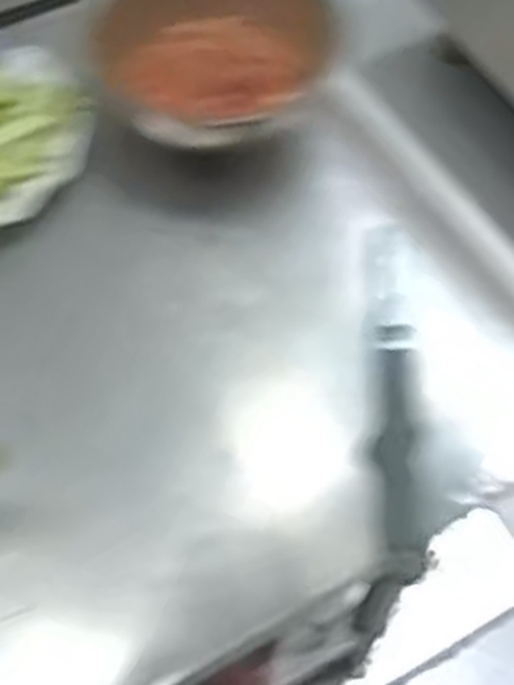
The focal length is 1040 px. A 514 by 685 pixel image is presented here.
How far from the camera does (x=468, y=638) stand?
58.41 inches

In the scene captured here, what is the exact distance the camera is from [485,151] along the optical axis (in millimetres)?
2000

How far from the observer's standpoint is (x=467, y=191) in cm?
202.7

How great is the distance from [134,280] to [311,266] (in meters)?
0.14

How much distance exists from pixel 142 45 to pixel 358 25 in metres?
1.24

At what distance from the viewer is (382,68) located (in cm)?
204.3

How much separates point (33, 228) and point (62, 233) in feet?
0.08

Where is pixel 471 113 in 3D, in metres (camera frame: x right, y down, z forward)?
(0.414, -0.445, 2.005)

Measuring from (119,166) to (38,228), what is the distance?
0.09 meters

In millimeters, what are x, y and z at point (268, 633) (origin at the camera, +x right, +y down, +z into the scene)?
(7, 194, 709)

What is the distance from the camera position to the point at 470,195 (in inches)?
79.65

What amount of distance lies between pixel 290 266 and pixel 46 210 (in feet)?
0.67

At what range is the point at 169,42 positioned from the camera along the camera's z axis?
88.3 centimetres

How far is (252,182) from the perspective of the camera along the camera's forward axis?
851 millimetres

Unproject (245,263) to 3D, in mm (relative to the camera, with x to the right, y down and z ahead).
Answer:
(-9, -63, 822)

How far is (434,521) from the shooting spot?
72.7cm

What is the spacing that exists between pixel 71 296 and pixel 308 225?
19.7cm

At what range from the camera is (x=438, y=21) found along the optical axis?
1975mm
